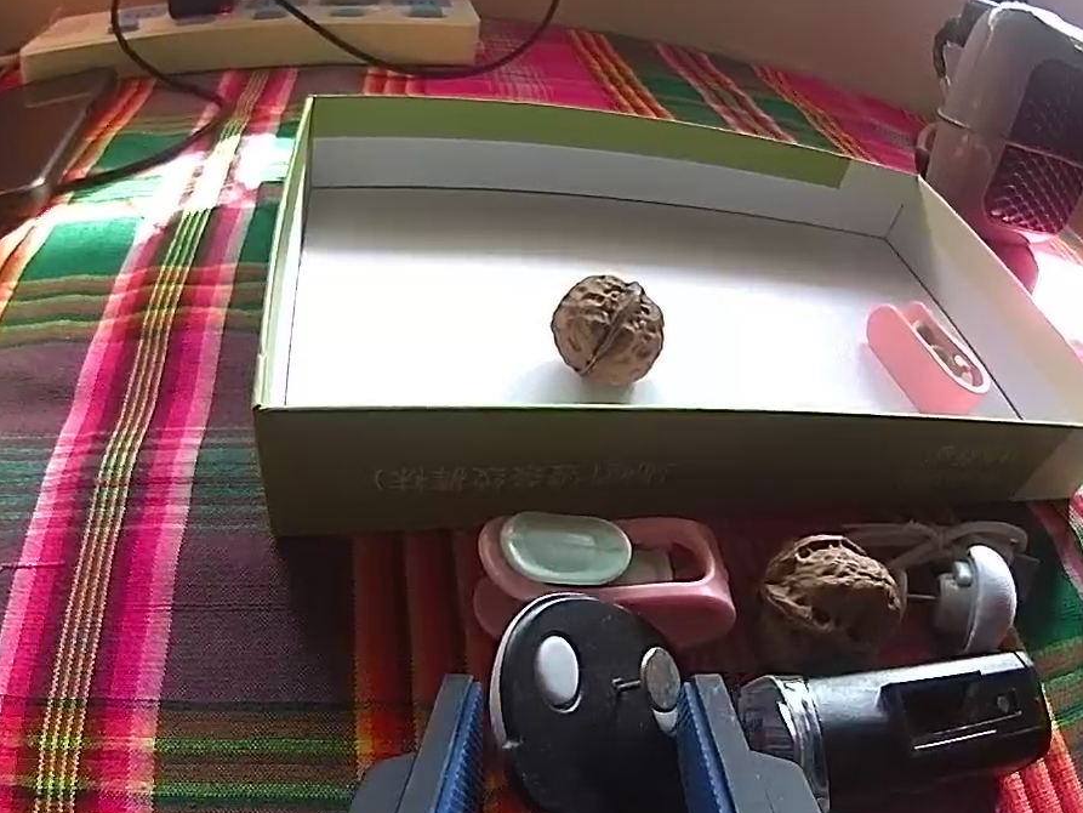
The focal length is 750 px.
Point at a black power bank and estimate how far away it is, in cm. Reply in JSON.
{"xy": [10, 151], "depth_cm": 20.3}
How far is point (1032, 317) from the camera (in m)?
0.221
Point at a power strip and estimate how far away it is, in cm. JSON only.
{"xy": [414, 30], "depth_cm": 31.9}
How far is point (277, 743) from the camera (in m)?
0.117
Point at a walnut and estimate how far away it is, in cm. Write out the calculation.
Position in the image: (610, 337)
Endpoints: (554, 311), (661, 347)
Size in the image = sqrt((661 - 554)**2 + (347 - 311)**2) = 113 px
Physical size ~ 2.7 cm
Distance = focal length * physical size / size in the image = 750 * 2.7 / 113 = 17.9 cm
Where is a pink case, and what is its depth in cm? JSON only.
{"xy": [946, 387], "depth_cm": 20.6}
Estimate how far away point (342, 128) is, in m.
0.208
